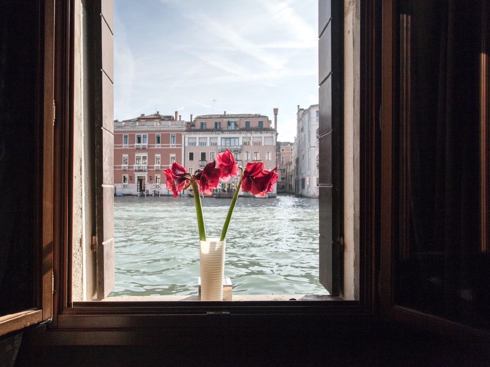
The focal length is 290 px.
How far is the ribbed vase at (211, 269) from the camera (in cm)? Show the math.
Edges: (212, 237), (212, 301)
True span ≈ 20.1 cm
Apparent span = 301 - 237 = 64 px
Depth = focal length × true span / apparent span = 290 × 20.1 / 64 = 91.1 cm
